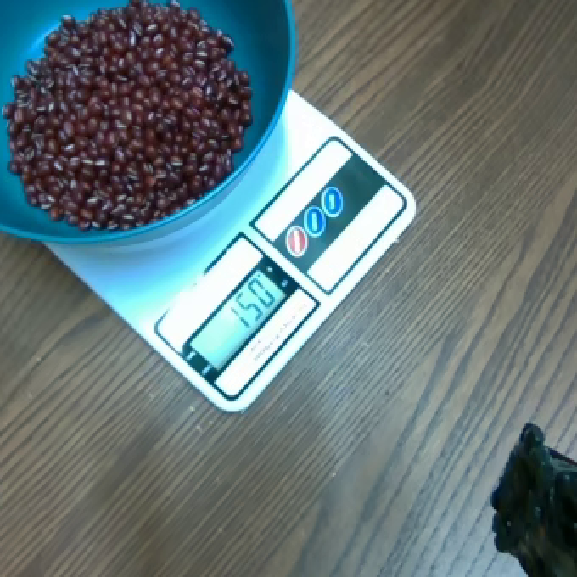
the display forward separation from the fingertips along the gripper's axis ... 17.3 cm.
the display lateral displacement relative to the gripper ... Left: 0.4 cm.
